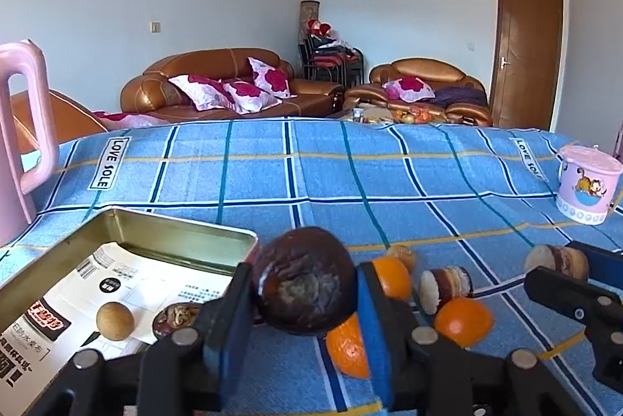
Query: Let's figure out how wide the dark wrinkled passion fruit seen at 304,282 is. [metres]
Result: 0.034 m
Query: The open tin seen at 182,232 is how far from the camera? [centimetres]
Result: 24.9 cm
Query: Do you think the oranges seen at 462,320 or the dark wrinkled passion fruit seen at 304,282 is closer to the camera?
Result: The dark wrinkled passion fruit
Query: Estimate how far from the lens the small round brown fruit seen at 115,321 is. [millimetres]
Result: 176 mm
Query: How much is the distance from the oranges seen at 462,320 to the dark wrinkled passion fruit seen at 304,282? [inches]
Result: 5.3 in
